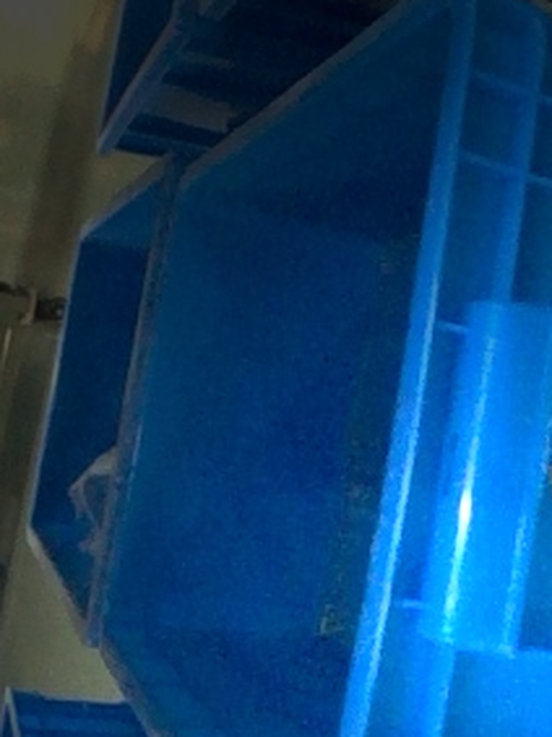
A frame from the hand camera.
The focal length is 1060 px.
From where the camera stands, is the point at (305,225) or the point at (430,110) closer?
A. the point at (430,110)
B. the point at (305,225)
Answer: A
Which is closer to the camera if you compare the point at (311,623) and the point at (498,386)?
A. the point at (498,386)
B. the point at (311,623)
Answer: A
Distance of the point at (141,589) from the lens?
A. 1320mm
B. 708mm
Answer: B
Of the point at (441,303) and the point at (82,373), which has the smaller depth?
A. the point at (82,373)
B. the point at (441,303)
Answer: B
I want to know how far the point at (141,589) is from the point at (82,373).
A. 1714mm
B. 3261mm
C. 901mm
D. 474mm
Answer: D
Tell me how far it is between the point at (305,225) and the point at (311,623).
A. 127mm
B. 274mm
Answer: B
